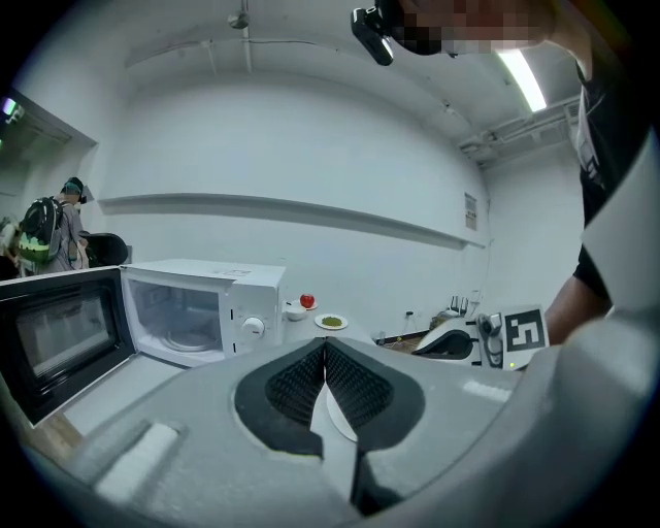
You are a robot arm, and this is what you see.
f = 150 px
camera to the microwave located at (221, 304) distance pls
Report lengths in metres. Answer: Around 0.280 metres.
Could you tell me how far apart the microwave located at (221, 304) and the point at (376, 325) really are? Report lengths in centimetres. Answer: About 173.6 centimetres apart.
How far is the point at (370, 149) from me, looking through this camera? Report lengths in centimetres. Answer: I'd estimate 135.3 centimetres.
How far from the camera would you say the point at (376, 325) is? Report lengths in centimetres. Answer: 167.5 centimetres or so.
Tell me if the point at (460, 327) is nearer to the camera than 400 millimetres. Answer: yep
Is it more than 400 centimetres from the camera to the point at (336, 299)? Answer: nope
